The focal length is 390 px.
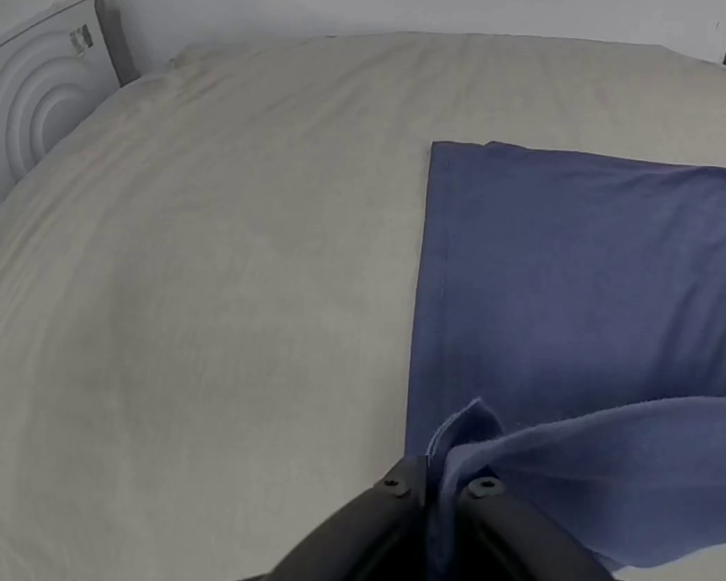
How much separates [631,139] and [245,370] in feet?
1.56

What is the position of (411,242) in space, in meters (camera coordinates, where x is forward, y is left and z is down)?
(0.305, -0.038, -0.037)

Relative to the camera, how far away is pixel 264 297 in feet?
0.97

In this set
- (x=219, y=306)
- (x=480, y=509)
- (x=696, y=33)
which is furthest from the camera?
(x=696, y=33)

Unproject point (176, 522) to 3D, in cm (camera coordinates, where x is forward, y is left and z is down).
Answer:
(19.6, 11.8, 13.5)

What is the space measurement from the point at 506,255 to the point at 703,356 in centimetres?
16.5

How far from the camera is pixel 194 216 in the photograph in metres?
0.38

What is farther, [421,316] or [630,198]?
[630,198]

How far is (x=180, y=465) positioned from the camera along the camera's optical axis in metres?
0.22

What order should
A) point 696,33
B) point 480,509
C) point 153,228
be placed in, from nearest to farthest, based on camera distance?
point 480,509, point 153,228, point 696,33

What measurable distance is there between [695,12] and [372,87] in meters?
0.91

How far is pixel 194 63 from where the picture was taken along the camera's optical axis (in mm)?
860

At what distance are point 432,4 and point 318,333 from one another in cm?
94.1

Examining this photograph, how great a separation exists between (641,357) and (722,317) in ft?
0.30

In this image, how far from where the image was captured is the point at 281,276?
0.31 metres

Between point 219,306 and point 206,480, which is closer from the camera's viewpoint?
point 206,480

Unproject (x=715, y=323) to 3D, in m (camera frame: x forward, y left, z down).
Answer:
(0.207, -0.255, 0.025)

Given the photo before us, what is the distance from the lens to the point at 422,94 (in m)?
0.50

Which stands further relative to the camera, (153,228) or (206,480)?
(153,228)

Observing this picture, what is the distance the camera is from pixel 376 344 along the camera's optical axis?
25.2 cm

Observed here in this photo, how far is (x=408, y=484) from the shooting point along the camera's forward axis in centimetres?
9.2

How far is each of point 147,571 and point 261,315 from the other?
0.19 meters

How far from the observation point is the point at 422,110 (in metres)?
0.46
